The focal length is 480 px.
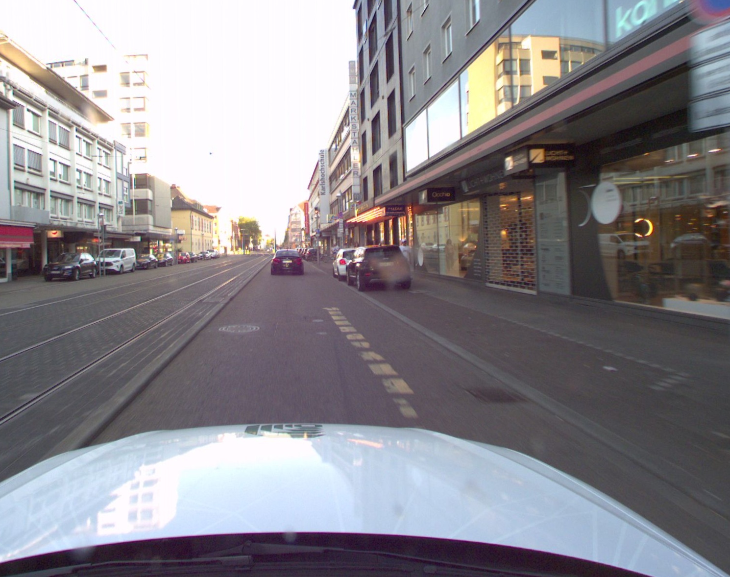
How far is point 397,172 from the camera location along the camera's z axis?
2796cm

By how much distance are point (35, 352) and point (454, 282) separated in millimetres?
14458

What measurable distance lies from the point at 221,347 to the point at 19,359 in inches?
111

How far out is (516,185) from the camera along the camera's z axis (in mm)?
14623

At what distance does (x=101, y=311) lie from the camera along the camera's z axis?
10884 mm

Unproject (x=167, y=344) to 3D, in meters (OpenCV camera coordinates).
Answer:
(-3.02, 0.85, 6.94)

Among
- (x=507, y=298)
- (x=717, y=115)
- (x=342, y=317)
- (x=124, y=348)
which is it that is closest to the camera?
(x=717, y=115)

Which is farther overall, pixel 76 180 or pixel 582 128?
pixel 76 180

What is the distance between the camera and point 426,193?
56.5 ft

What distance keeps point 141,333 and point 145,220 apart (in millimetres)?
53193

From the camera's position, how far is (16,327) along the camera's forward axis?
336 inches

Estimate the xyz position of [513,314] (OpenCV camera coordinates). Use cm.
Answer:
(293, 47, 1061)

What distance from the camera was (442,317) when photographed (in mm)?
10470

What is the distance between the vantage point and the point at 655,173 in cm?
1357

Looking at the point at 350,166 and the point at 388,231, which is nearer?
the point at 388,231

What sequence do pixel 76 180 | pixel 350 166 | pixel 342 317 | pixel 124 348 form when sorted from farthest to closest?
1. pixel 350 166
2. pixel 76 180
3. pixel 342 317
4. pixel 124 348

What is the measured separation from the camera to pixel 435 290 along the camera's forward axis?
15936mm

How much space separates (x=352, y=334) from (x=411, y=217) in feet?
55.3

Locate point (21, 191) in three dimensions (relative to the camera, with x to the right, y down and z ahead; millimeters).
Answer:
(-22172, -6070, 26866)

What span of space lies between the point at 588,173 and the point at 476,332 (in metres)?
4.80

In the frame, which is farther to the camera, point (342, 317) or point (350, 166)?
point (350, 166)

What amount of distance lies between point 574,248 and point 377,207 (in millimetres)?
14776

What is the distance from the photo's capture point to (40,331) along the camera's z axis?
8.05m
